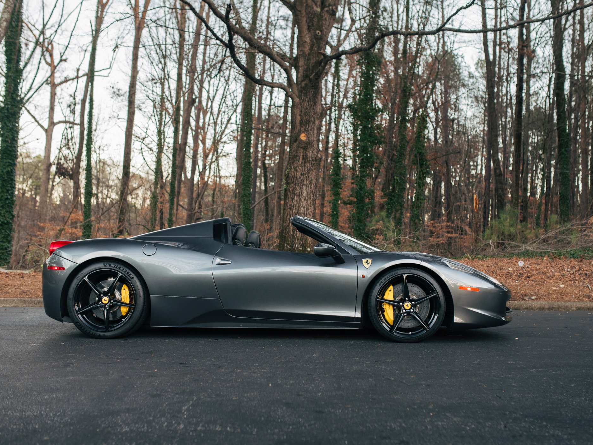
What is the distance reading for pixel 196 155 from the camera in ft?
88.7

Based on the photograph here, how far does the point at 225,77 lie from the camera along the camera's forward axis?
81.1ft

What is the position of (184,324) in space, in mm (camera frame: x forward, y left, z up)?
(4465, 1032, -932)

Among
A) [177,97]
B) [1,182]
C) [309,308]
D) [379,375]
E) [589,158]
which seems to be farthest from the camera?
[589,158]

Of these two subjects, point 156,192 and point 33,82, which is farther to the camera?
point 156,192

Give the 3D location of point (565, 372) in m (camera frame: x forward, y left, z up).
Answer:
(3.40, -1.86, -1.04)

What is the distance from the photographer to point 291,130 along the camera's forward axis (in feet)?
33.0

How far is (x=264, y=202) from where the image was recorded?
35374 millimetres

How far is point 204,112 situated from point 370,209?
1093 centimetres

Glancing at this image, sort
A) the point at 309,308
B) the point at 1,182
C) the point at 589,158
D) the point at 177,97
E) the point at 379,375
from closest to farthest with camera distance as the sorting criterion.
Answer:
the point at 379,375 → the point at 309,308 → the point at 1,182 → the point at 177,97 → the point at 589,158

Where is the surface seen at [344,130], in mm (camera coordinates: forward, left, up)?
(28469, -2781, 5321)

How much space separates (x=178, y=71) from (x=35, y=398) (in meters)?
23.8

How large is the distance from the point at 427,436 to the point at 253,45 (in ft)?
29.6

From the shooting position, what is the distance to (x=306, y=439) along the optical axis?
2.13 m

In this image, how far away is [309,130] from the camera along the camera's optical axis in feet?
31.2

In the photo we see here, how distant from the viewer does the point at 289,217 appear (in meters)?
9.33

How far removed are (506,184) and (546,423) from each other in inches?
1516

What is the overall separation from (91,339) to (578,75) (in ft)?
43.6

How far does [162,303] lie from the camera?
175 inches

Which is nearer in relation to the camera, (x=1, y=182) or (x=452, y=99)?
(x=1, y=182)

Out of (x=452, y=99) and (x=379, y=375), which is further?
(x=452, y=99)

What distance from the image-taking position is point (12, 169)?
61.2 feet

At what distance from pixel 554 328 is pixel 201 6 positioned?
20.5 m
